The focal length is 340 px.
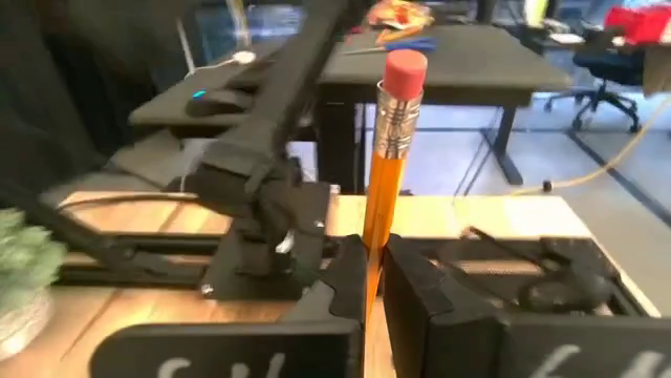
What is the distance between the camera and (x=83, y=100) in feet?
6.912

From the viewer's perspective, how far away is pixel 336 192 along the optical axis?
1.598ft

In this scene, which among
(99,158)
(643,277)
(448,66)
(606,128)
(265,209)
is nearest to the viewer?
(265,209)

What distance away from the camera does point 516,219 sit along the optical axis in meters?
0.458

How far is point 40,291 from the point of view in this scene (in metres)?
0.320

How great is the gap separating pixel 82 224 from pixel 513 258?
463 millimetres

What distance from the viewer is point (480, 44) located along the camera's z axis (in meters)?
0.707

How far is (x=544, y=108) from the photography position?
294.4 centimetres

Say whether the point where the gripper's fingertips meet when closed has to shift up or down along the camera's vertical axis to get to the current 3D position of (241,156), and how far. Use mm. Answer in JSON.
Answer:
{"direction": "up", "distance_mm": 45}

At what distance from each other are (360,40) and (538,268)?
0.556 meters

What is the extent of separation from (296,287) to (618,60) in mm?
3140

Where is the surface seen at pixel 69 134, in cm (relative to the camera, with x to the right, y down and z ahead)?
(-168.1, -33.5, 208.2)

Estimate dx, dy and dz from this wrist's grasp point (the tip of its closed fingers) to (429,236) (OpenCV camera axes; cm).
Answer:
(10.1, 4.1, 32.0)

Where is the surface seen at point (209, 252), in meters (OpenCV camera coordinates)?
(-0.156, 0.075, 0.401)

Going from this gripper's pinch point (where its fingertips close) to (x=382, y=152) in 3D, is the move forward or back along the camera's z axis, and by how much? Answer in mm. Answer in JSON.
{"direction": "back", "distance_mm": 30}

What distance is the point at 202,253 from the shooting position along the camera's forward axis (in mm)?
401

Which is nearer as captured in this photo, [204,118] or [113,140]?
[204,118]

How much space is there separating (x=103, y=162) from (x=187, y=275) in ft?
8.081

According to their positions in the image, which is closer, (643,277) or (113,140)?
(643,277)

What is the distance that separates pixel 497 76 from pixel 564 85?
9.9 centimetres

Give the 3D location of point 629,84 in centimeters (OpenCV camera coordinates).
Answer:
(214.8, -77.9, 250.8)

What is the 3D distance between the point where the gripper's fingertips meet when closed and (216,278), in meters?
0.293

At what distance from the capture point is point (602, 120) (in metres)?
2.732

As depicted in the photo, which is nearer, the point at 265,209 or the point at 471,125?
the point at 265,209

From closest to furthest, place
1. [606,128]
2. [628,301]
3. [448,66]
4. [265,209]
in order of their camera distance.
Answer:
1. [265,209]
2. [628,301]
3. [448,66]
4. [606,128]

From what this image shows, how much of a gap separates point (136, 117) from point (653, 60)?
119.83 inches

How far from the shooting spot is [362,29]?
77.8 cm
